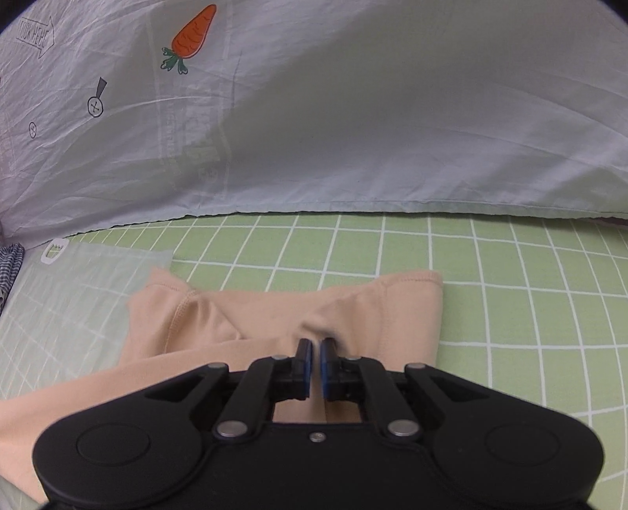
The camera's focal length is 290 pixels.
Give the depth of the spot at [168, 300] relative to the camera.
Options: 181 millimetres | 270 millimetres
-> 181 millimetres
Hey, which is nearer the camera, the spot at [138, 204] or the spot at [458, 52]?
Options: the spot at [458, 52] | the spot at [138, 204]
-> the spot at [458, 52]
Quick one: how much further out is the spot at [167, 241] than the spot at [564, 276]?
Options: 103 millimetres | 35 millimetres | 60 millimetres
-> 103 millimetres
Along the viewing direction, how far away is the spot at [85, 220]?
Options: 64 millimetres | 333 millimetres | 111 millimetres | 192 millimetres
-> 333 millimetres
